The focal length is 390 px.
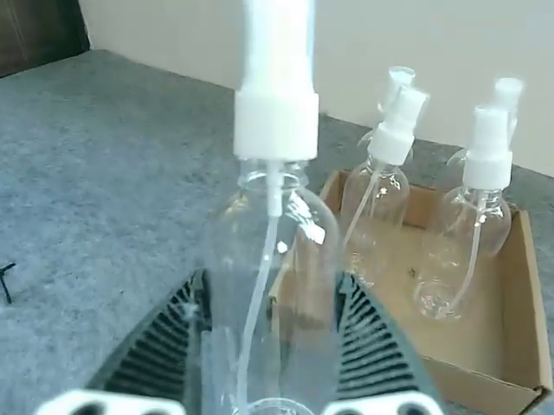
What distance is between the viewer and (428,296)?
0.927 feet

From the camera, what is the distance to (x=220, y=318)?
0.12m

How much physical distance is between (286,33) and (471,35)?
35.8 cm

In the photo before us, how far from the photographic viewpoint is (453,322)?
0.27m

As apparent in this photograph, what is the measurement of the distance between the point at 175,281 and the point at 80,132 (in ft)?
0.90

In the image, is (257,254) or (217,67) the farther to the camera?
(217,67)

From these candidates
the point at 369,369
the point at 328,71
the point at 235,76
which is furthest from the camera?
the point at 235,76

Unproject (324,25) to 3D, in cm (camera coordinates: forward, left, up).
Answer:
(44.9, -4.3, 21.0)

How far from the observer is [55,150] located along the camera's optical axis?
0.43 metres

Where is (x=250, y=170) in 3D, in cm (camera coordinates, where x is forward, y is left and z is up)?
(10.4, 1.0, 1.0)

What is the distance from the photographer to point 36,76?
0.59 meters

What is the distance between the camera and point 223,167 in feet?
1.34

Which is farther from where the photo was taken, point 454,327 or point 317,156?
point 317,156

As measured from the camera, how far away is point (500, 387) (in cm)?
19.9

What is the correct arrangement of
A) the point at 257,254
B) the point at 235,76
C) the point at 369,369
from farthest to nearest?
the point at 235,76, the point at 257,254, the point at 369,369

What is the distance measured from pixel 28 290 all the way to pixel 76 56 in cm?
52.0

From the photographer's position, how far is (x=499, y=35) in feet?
1.20

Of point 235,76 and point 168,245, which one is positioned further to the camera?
point 235,76

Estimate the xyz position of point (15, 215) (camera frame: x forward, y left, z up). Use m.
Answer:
(0.346, 0.240, -0.007)

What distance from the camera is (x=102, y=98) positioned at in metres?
0.54

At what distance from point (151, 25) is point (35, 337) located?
1.615ft

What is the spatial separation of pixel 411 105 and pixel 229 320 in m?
0.15

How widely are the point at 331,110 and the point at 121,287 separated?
13.23 inches
